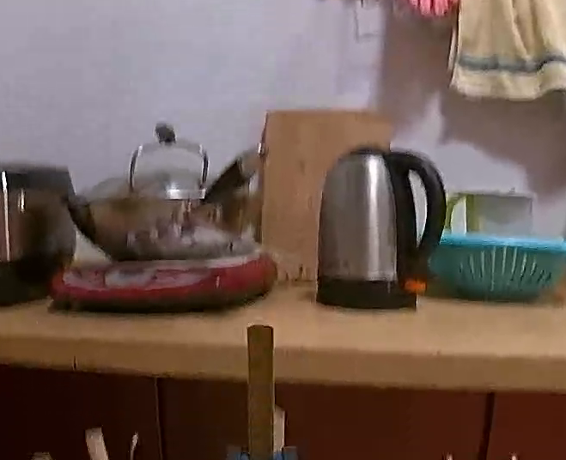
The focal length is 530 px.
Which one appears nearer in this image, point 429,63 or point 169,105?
point 429,63

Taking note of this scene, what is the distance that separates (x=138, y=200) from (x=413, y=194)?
0.38 metres

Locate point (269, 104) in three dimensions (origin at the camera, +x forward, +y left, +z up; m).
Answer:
(1.093, 0.027, 0.266)

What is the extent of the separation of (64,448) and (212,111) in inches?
29.81

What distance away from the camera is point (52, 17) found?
3.864ft

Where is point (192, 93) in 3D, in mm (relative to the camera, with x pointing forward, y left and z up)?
(1118, 191, 303)

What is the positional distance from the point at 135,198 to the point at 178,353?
276 mm

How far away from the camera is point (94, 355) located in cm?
55.4

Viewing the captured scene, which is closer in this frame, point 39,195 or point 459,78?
point 39,195

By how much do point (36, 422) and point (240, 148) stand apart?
698mm

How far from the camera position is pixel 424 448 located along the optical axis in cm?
50.6

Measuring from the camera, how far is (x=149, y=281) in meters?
0.68

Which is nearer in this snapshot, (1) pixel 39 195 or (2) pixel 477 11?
(1) pixel 39 195

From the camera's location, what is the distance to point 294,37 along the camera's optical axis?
1084 millimetres

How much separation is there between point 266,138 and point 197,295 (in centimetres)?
48.6

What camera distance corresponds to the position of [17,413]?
1.917ft

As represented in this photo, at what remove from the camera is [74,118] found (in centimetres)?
116.5

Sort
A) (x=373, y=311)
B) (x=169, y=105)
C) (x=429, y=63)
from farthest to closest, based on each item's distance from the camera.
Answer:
(x=169, y=105) → (x=429, y=63) → (x=373, y=311)

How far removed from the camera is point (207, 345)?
0.53 m

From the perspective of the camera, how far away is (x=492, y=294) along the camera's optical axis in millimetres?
796

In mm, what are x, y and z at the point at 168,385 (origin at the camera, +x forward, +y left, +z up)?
(550, 125, -167)

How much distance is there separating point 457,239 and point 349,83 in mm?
452

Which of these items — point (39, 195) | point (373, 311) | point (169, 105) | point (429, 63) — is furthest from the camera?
point (169, 105)
